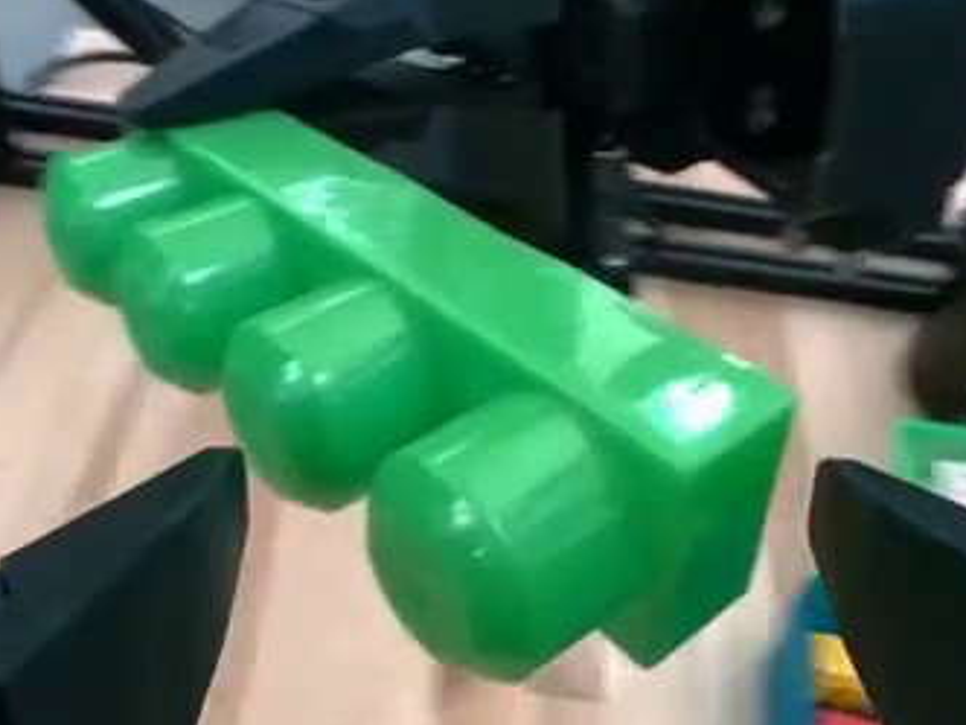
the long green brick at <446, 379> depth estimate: 0.113 meters
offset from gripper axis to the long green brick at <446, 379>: 0.010 meters left / 0.010 meters up
